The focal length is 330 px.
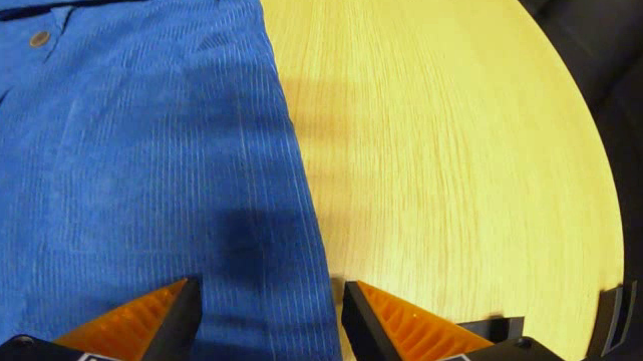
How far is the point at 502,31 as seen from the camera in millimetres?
302

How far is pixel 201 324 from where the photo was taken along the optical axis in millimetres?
133

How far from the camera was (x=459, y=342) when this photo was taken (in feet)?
0.306

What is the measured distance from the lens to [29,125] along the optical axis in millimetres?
149

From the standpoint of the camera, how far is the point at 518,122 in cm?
23.8

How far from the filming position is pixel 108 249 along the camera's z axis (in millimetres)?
136

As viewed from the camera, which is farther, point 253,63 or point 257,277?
point 253,63

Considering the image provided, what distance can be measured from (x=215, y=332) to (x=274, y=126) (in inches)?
5.15

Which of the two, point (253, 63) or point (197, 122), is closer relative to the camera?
point (197, 122)

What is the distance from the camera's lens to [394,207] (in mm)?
186

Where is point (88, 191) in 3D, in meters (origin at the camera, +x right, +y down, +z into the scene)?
(-0.128, 0.009, 0.145)

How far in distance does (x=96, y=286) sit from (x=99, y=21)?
248mm

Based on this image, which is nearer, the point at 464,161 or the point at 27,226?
the point at 27,226

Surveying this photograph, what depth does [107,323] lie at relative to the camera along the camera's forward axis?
3.42 inches

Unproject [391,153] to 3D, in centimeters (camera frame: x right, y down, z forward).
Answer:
(4.5, -1.8, 20.1)

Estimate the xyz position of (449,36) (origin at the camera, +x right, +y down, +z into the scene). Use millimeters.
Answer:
(133, -155, 271)

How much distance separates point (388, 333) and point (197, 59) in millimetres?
212

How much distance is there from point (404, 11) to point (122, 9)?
271 millimetres

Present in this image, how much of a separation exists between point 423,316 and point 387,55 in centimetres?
21.4

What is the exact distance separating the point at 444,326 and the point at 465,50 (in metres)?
0.272

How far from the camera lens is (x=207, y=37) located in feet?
0.671

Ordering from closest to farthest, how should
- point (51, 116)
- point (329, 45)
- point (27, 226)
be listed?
point (27, 226)
point (51, 116)
point (329, 45)

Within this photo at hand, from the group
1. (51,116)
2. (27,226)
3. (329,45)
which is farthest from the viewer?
(329,45)
